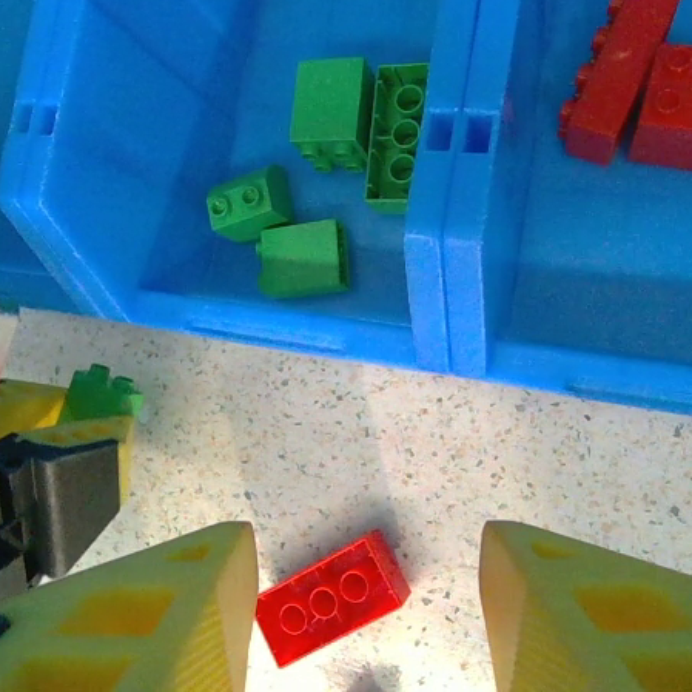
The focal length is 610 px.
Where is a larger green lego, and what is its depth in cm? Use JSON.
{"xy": [403, 83], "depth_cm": 27.7}
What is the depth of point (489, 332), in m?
0.202
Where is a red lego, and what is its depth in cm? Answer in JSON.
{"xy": [358, 584], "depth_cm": 25.3}
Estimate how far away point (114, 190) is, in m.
0.241
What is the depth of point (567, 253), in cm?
26.0
